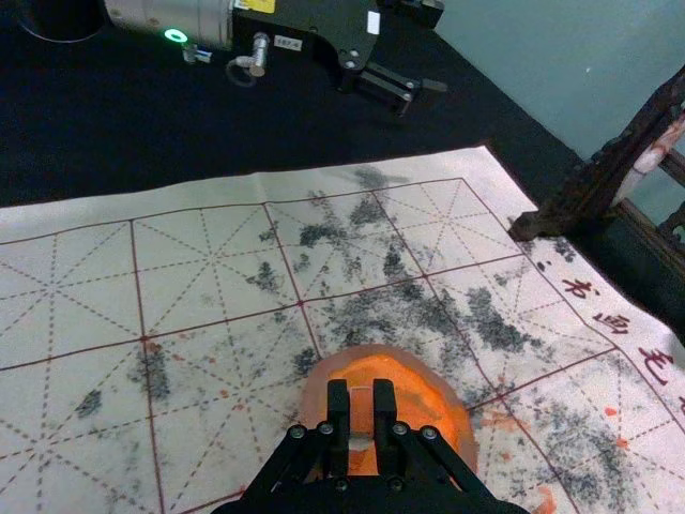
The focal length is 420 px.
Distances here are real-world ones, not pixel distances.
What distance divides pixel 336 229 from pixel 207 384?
154 millimetres

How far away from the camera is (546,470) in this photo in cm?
23.0

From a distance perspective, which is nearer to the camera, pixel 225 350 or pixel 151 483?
pixel 151 483

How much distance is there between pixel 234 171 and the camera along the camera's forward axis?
0.359 meters

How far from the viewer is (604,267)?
350 mm

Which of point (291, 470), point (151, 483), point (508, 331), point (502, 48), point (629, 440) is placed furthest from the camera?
point (502, 48)

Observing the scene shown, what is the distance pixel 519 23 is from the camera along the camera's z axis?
509 millimetres

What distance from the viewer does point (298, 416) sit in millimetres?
236

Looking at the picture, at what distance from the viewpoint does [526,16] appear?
50.0cm

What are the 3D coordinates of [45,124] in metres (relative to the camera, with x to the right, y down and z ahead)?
(-0.253, -0.114, 0.359)

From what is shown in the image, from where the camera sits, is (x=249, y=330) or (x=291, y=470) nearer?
(x=291, y=470)

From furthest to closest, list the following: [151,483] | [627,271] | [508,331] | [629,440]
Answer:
[627,271] > [508,331] > [629,440] > [151,483]

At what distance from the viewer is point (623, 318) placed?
312 mm

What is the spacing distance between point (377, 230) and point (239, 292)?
123 mm

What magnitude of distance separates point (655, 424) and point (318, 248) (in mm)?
244

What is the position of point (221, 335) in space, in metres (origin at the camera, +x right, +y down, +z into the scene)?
(-0.073, 0.049, 0.260)

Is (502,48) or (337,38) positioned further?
(502,48)

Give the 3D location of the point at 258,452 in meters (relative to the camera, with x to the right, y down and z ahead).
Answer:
(-0.043, 0.103, 0.220)

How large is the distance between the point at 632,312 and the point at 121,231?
0.383 meters

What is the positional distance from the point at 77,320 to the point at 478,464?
0.247m

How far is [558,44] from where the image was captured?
0.468 metres

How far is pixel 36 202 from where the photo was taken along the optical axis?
0.304 meters

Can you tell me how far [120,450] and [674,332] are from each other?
14.57 inches
